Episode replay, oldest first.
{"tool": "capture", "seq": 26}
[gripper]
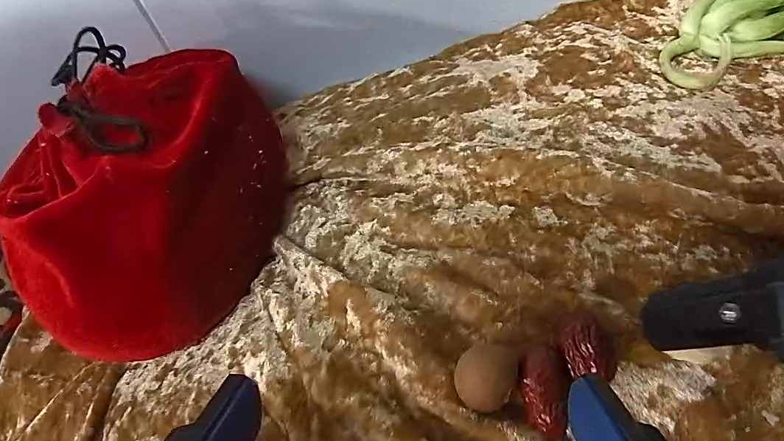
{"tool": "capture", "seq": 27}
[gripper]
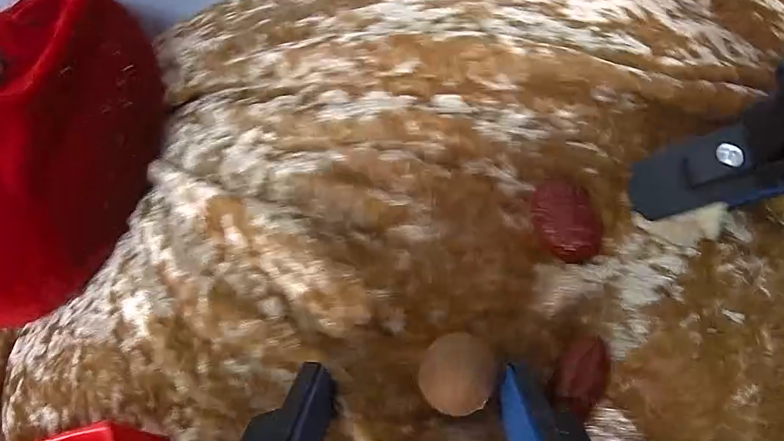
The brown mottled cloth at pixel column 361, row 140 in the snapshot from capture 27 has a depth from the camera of 152 millimetres.
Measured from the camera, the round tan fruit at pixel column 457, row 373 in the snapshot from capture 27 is 109 millimetres away.
